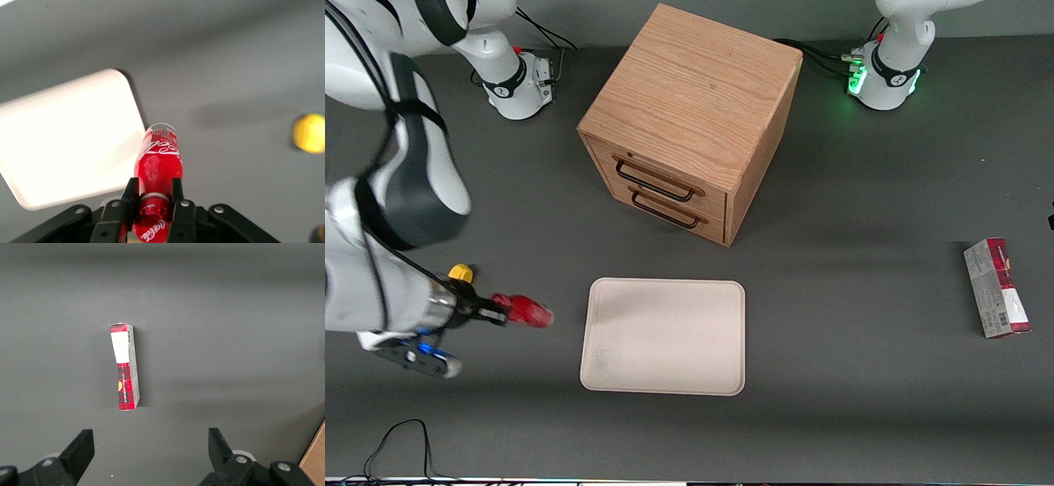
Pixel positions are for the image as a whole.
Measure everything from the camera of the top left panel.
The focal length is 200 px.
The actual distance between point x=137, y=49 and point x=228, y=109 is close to 22.6 centimetres.
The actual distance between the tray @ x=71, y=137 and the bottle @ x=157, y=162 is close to 33.5 centimetres.
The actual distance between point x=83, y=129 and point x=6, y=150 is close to 20.3 centimetres.
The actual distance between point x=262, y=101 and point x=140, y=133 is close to 27.1 centimetres.
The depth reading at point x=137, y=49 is 38.9 centimetres.
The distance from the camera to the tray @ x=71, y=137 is 44.5 centimetres.
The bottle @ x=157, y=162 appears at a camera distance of 18.1 centimetres.
